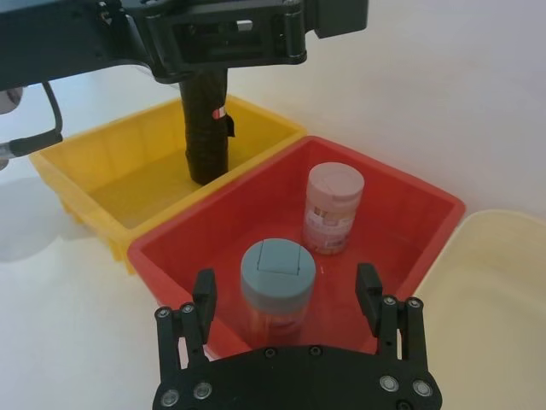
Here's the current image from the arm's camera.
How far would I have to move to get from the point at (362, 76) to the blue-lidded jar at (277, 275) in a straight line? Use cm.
roughly 27.5 cm
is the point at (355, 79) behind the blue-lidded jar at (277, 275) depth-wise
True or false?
true
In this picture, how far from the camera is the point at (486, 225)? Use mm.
roughly 292 mm
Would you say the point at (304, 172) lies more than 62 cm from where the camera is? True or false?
false
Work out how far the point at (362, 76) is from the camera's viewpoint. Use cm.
roughly 38.3 cm
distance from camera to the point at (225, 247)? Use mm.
roughly 327 mm
